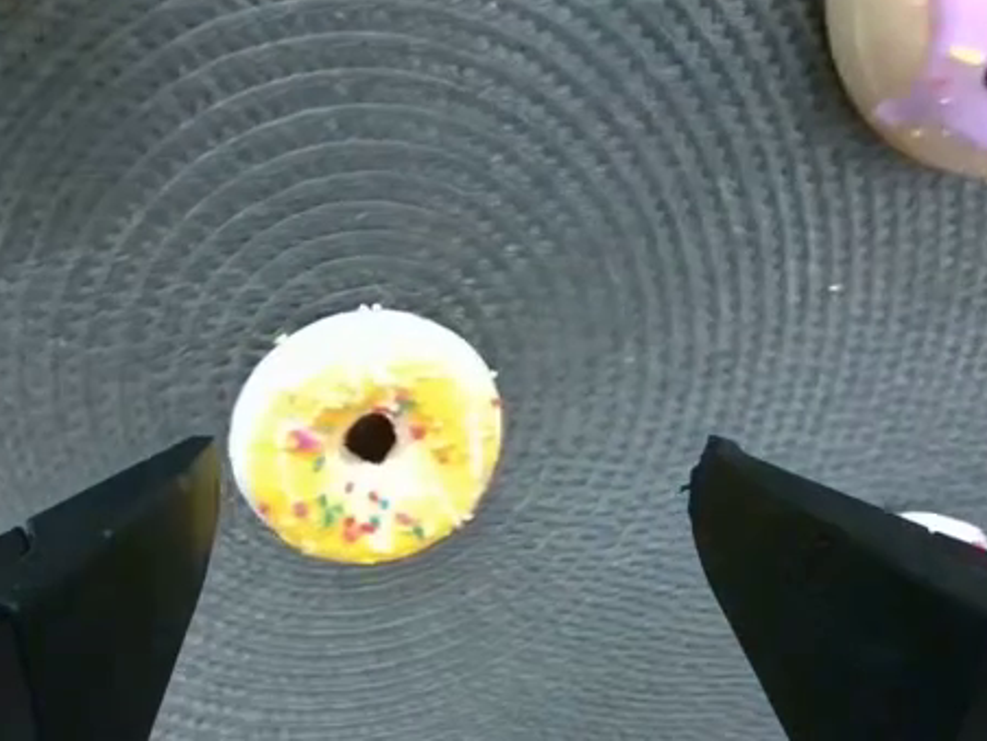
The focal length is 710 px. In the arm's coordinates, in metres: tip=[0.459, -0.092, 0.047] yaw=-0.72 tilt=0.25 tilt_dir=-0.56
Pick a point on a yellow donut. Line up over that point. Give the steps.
Yellow donut: at (365, 436)
Where the gripper would land: (444, 448)
Offset right in the picture ≈ -0.012 m
Offset up in the picture ≈ 0.001 m
Picture right, in the arm's axes = (cos(yaw), sin(yaw)) = (cos(-0.72), sin(-0.72)) = (0.752, -0.659)
Picture up, in the arm's axes = (-sin(yaw), cos(yaw)) = (0.659, 0.752)
Move = offset right * picture right + offset up * picture up = -0.012 * (0.752, -0.659) + 0.001 * (0.659, 0.752) = (-0.008, 0.009) m
Goal = tip + move = (0.459, -0.092) + (-0.008, 0.009) = (0.451, -0.083) m
Distance to move = sqrt((-0.008)^2 + 0.009^2) = 0.012 m
Lined up before moving (within 0.02 m)? 0.012 < 0.02, so yes
